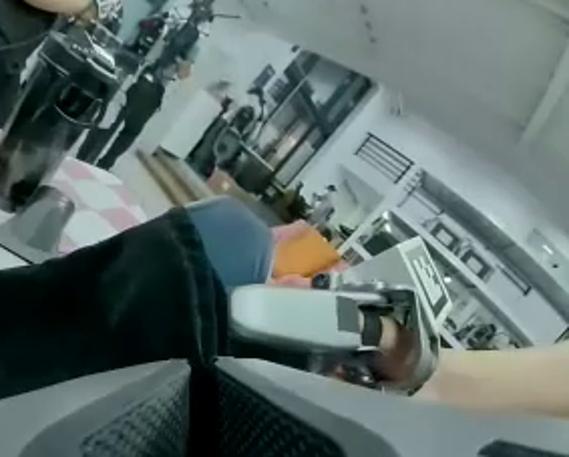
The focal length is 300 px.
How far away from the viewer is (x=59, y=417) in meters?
0.05

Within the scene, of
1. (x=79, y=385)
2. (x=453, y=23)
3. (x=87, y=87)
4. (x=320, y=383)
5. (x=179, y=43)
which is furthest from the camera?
(x=453, y=23)

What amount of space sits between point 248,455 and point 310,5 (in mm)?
3896

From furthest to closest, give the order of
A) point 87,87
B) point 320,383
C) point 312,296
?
point 87,87, point 312,296, point 320,383

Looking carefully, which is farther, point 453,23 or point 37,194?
point 453,23

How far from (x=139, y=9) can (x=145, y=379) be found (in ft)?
14.06

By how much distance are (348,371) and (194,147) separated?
4029 millimetres

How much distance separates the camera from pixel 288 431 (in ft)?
0.24

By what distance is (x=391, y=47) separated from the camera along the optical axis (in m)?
2.89

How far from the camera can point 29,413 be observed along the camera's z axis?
5.0 cm

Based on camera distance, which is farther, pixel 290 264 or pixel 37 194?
pixel 290 264

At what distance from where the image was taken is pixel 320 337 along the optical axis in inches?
6.39

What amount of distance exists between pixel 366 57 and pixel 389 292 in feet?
12.45

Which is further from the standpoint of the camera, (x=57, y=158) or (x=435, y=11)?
(x=435, y=11)

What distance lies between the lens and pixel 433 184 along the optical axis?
100.26 inches

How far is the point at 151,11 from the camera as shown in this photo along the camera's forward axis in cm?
304.1

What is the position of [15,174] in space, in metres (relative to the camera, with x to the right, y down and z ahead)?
(-0.262, -0.052, 0.221)

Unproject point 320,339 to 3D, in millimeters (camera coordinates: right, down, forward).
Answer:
(20, 58, 162)

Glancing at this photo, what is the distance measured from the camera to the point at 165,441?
0.08 m

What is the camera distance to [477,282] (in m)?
2.17

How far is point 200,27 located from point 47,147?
1476 mm

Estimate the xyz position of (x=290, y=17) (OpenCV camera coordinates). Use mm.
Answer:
(200, -2652, 3424)

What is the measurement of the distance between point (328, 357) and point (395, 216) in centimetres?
258.7
